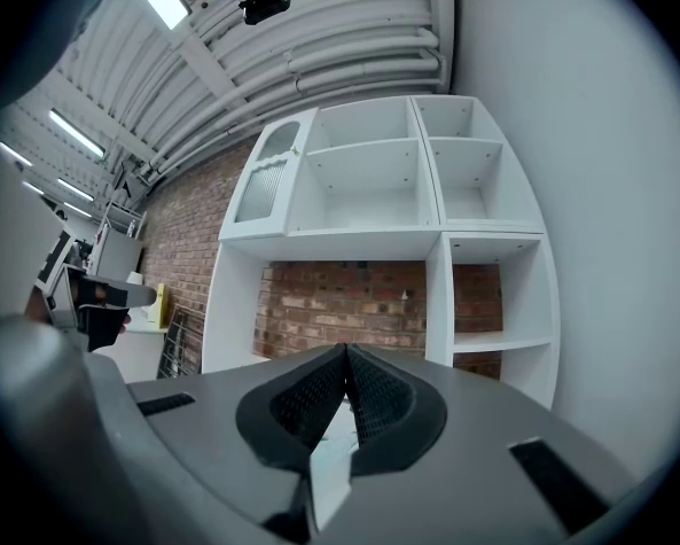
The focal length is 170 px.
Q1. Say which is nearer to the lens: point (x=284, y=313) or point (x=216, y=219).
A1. point (x=284, y=313)

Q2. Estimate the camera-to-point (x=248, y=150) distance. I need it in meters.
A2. 1.217

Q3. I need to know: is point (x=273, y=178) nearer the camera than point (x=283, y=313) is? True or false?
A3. true

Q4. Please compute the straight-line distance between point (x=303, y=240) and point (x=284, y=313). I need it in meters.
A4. 0.417

